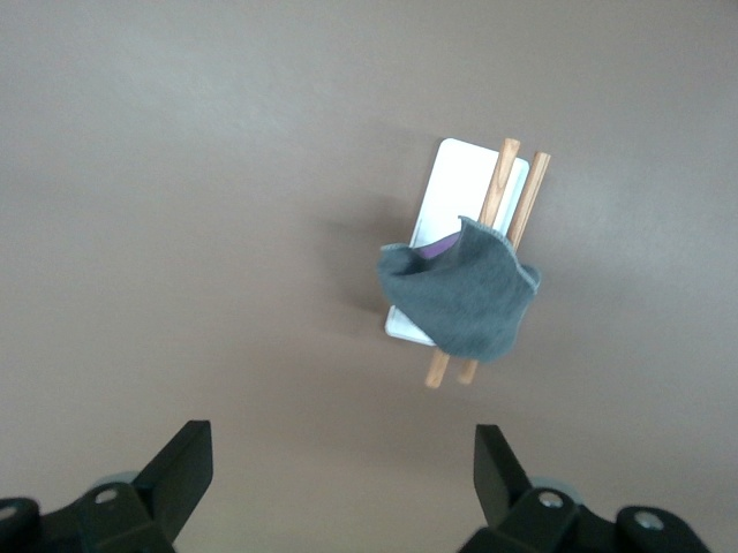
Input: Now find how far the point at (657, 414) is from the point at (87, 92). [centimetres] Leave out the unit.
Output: 80.9
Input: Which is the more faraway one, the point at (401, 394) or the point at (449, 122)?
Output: point at (401, 394)
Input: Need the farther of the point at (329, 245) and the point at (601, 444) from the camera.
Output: point at (601, 444)
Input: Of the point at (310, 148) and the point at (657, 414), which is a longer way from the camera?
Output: point at (657, 414)
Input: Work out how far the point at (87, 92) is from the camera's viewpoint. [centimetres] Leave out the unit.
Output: 47.3
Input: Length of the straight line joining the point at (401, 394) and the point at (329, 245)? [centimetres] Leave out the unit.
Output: 21.6
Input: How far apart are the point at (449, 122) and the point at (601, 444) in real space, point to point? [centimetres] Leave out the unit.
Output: 48.1
